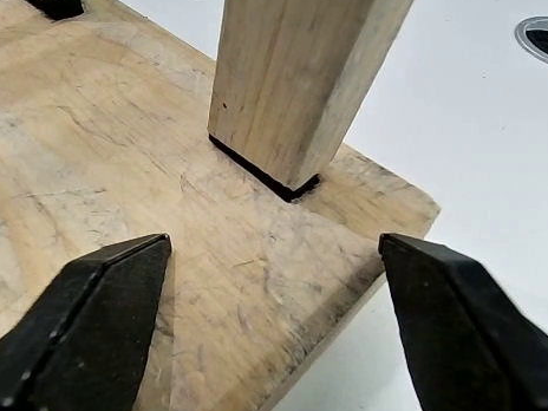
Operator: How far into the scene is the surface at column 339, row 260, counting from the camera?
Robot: 10.2 cm
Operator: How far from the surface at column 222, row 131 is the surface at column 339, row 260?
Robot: 5.6 cm
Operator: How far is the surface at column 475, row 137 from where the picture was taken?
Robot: 15.8 cm
